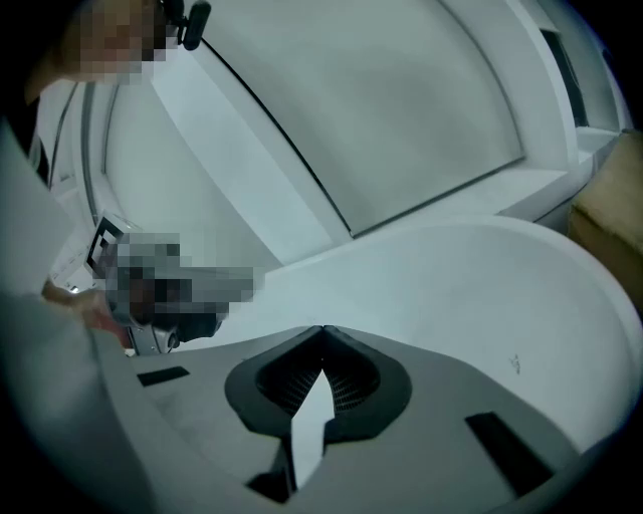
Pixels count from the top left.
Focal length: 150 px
Work out how far point (275, 225) is from the camera's viewpoint. (Unit: inches) No need to be exact. approx. 18in
Depth comparison between point (205, 245) and point (385, 121): which is farther? point (205, 245)
From where this photo was taken, how far away is point (437, 147) in inches? No need to be exact. approx. 14in
